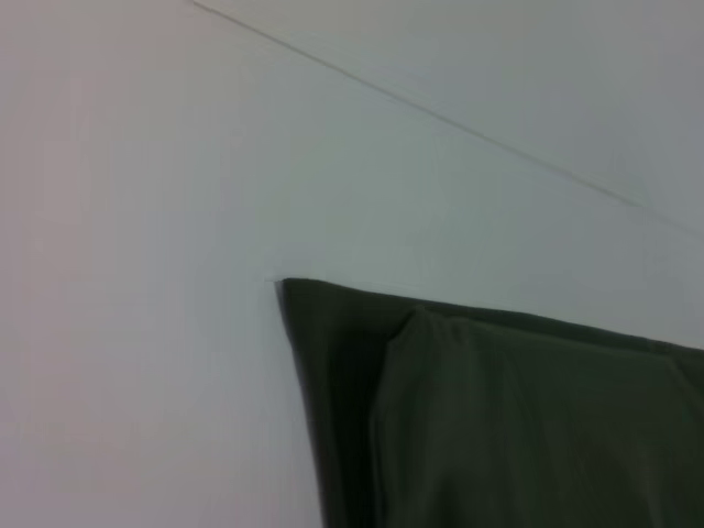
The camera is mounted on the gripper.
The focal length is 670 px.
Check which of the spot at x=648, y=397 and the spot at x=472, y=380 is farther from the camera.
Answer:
Comparing how far the spot at x=648, y=397 and the spot at x=472, y=380 are from the camera, the farther is the spot at x=648, y=397.
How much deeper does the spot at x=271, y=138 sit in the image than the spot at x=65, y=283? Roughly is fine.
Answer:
The offset in depth of the spot at x=271, y=138 relative to the spot at x=65, y=283 is 9 centimeters.
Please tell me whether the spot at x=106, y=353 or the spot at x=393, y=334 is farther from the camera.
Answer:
Of the spot at x=106, y=353 and the spot at x=393, y=334, the more distant from the viewpoint is the spot at x=393, y=334.
